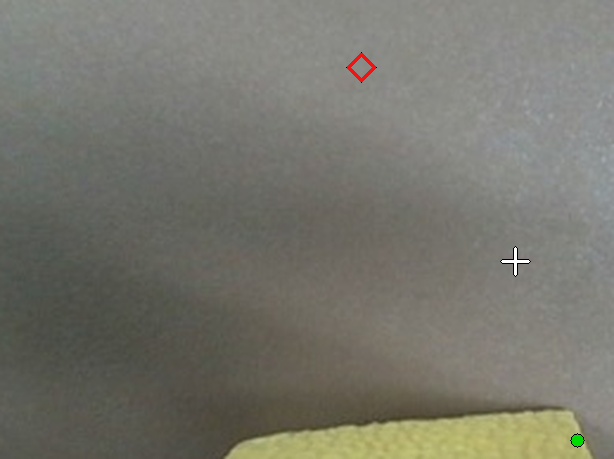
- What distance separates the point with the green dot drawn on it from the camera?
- Looking through the camera, the point with the green dot drawn on it is about 13.4 cm away.
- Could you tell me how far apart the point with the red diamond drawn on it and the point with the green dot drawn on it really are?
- The straight-line distance between the point with the red diamond drawn on it and the point with the green dot drawn on it is 7.3 cm.
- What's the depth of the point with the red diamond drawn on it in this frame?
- The camera's distance to the point with the red diamond drawn on it comes out to 16.0 cm.
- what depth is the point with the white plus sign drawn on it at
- Relative to the camera, the point with the white plus sign drawn on it sits at a depth of 15.6 cm.
